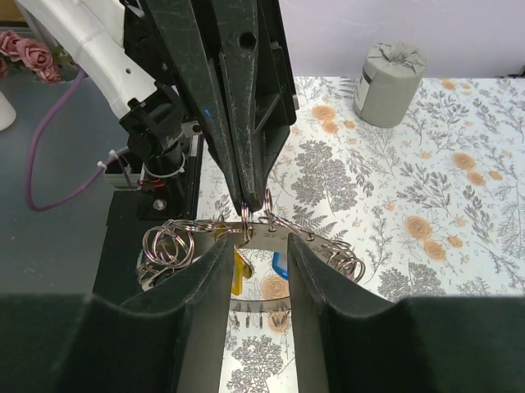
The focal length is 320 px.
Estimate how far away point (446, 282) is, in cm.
43.8
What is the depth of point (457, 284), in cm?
43.6
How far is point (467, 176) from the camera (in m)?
0.546
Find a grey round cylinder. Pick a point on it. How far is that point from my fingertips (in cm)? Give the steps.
Where the fingertips would meet: at (259, 241), depth ≈ 14.9 cm
Grey round cylinder: at (394, 67), depth ≈ 53.0 cm
Forward = object depth - fingertip depth = 53.0 - 14.9 = 38.1 cm
Right of the fingertips ≈ 22.1 cm
Down from the fingertips ≈ -23.9 cm
Distance = √(forward² + right² + down²) = √(38.1² + 22.1² + (-23.9)²) = 50.1 cm
